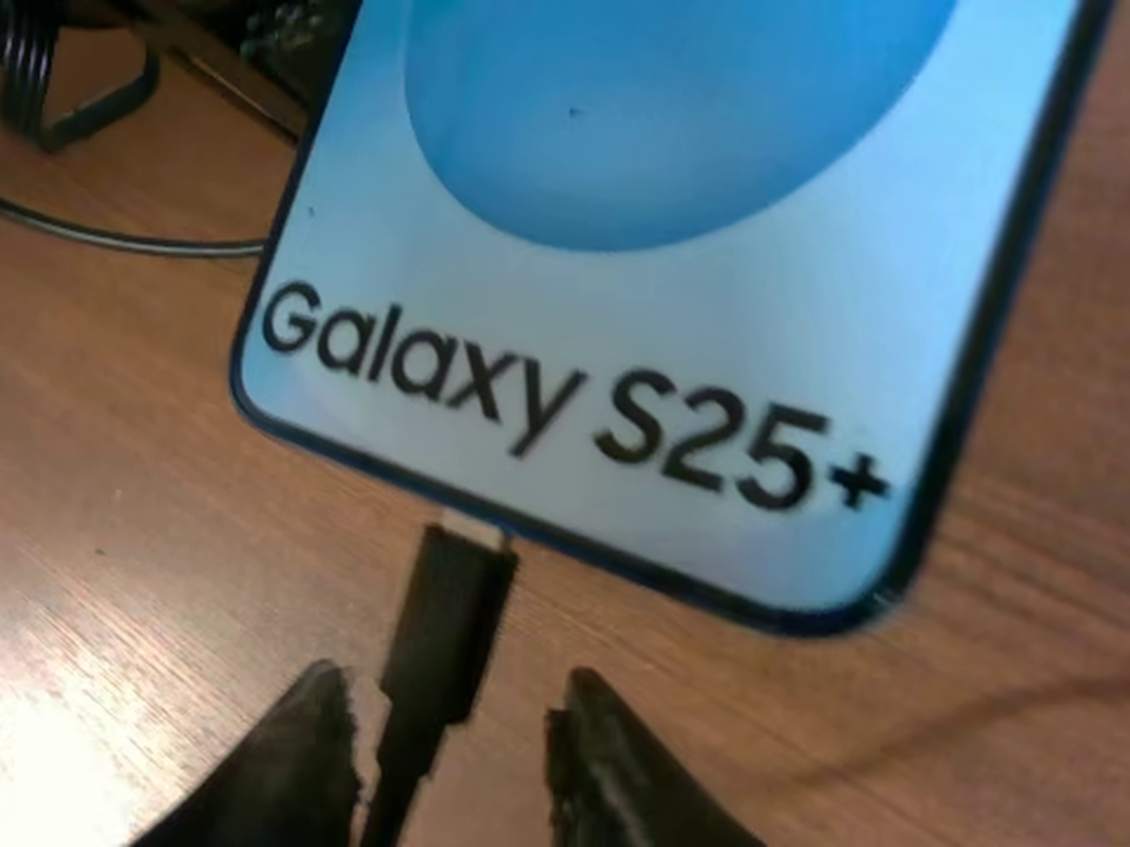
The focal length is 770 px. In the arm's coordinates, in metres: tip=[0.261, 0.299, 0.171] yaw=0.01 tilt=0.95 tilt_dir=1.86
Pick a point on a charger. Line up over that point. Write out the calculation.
Charger: at (450, 619)
Going straight down, the gripper lands at: (458, 701)
Error right in the picture ≈ 0.007 m
Error up in the picture ≈ 0.005 m
Picture right, in the arm's axes = (cos(yaw), sin(yaw)) = (cos(0.01), sin(0.01)) = (1.000, 0.010)
Picture up, in the arm's axes = (-sin(yaw), cos(yaw)) = (-0.010, 1.000)
Move = error right × picture right + error up × picture up = 0.007 × (1.000, 0.010) + 0.005 × (-0.010, 1.000) = (0.007, 0.005) m
Target = tip + move = (0.261, 0.299) + (0.007, 0.005) = (0.268, 0.304) m
Length of the move = √(0.007² + 0.005²) = 0.009 m
Lined up before the move (within 0.02 m)? 0.009 < 0.02, so yes
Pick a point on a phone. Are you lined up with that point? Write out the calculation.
Phone: at (655, 281)
Going straight down, the gripper lands at: (458, 701)
Error right in the picture ≈ 0.032 m
Error up in the picture ≈ 0.031 m
Picture right, in the arm's axes = (cos(yaw), sin(yaw)) = (cos(0.01), sin(0.01)) = (1.000, 0.010)
Picture up, in the arm's axes = (-sin(yaw), cos(yaw)) = (-0.010, 1.000)
Move = error right × picture right + error up × picture up = 0.032 × (1.000, 0.010) + 0.031 × (-0.010, 1.000) = (0.032, 0.031) m
Target = tip + move = (0.261, 0.299) + (0.032, 0.031) = (0.293, 0.330) m
Length of the move = √(0.032² + 0.031²) = 0.045 m
Lined up (within 0.02 m)? 0.045 ≥ 0.02, so no
